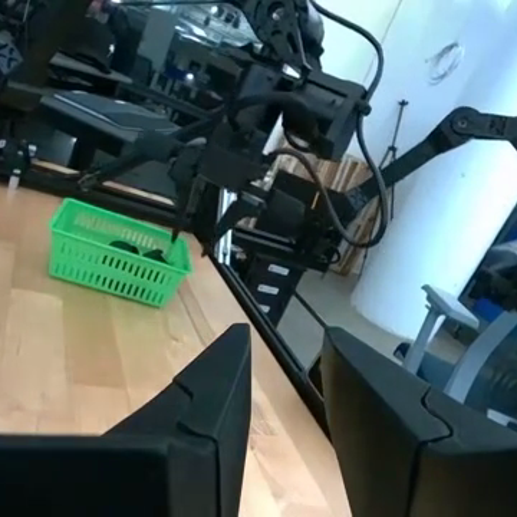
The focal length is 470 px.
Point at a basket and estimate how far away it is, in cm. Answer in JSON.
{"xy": [94, 264], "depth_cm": 49.9}
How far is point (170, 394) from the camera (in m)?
0.071
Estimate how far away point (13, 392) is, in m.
0.325
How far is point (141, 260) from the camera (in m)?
0.506
